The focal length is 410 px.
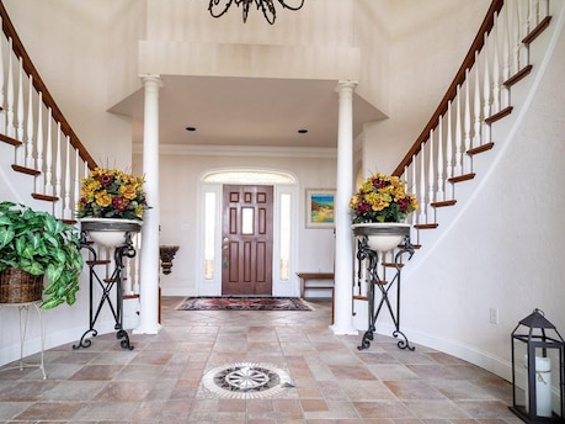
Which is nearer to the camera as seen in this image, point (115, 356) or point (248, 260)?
point (115, 356)

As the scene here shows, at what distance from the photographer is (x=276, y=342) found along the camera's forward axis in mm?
3705

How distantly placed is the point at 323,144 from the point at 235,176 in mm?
1598

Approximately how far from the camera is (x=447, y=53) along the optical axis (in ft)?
14.4

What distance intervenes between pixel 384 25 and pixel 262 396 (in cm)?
409

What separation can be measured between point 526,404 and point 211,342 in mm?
2357

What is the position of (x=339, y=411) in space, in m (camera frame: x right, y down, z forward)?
(0.30, 1.06, 2.26)

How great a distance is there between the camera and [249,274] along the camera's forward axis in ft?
23.2

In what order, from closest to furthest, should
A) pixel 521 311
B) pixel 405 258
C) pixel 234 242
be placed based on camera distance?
pixel 521 311 → pixel 405 258 → pixel 234 242

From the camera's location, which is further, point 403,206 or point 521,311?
point 403,206

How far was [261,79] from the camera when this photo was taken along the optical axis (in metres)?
3.97

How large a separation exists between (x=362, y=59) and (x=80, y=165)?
3070 millimetres

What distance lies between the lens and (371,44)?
14.6 ft

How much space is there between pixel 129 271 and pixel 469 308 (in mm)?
3096

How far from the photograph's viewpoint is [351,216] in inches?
161

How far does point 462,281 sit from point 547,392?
3.62ft

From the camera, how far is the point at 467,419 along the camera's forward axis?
2.22 metres

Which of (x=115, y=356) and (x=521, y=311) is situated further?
(x=115, y=356)

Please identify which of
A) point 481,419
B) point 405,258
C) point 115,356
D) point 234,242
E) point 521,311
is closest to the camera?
point 481,419

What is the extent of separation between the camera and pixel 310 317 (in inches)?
196

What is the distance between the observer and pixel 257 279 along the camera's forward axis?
278 inches

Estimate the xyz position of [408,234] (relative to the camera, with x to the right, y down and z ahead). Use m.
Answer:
(1.06, 0.19, 3.59)

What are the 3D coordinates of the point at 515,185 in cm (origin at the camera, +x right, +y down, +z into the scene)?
(148, -17, 273)
